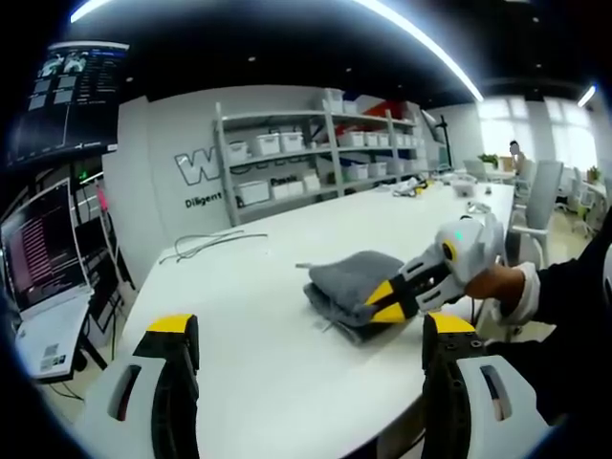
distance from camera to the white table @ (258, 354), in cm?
26.1 cm
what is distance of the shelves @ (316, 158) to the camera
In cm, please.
381.9 cm
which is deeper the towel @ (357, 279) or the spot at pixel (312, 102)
The spot at pixel (312, 102)
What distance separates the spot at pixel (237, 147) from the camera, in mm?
2424 mm
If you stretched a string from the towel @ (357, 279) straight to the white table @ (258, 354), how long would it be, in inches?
8.1 in
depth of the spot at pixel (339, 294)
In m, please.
0.291 m
